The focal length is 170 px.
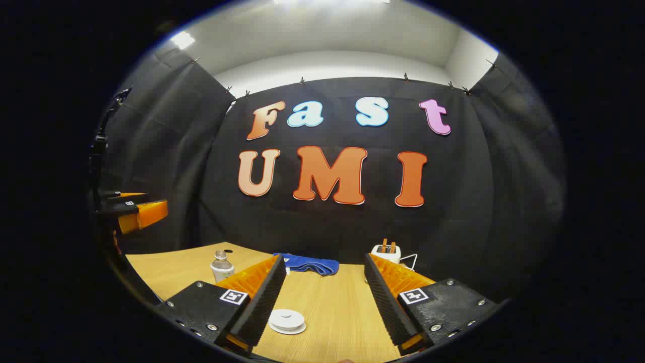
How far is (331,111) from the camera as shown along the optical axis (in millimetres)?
896

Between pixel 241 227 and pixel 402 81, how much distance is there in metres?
1.628

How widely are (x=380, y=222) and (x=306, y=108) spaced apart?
0.898m

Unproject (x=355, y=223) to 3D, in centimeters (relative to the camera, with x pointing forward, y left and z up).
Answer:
(71.2, -14.7, -19.8)

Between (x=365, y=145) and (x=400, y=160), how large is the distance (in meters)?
0.193

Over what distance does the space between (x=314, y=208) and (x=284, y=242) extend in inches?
10.33

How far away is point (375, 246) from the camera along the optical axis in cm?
63.9

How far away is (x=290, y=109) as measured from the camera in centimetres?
97.6

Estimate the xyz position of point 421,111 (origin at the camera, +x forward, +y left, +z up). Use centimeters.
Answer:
(75.4, -60.1, 52.3)

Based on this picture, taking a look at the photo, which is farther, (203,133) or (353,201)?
(203,133)

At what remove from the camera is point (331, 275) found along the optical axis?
0.594 meters

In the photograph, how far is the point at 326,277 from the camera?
57.3cm

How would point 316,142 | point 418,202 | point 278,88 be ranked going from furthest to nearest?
point 278,88 > point 316,142 > point 418,202

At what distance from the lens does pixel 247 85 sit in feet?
4.476

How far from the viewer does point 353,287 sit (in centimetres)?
47.6

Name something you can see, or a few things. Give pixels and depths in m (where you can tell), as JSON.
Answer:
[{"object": "white toaster", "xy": [387, 250]}, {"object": "bottle", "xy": [221, 266], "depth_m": 0.257}, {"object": "blue cloth", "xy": [307, 263], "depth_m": 0.617}]

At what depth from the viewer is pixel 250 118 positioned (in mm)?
1042

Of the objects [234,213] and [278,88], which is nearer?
[234,213]
